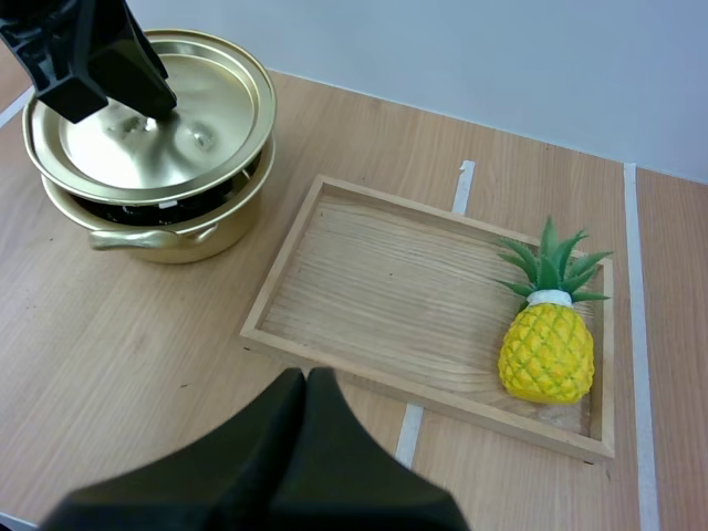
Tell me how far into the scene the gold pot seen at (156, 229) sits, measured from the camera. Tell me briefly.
It's about 10.3 inches away.
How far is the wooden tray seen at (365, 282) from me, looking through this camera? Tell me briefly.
13.5 inches, roughly.
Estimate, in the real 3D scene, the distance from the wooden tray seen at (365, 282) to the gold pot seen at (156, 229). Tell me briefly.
My estimate is 6.2 inches.
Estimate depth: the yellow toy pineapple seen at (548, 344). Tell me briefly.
About 10.5 inches from the camera.
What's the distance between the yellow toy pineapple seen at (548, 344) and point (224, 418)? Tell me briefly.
8.6 inches
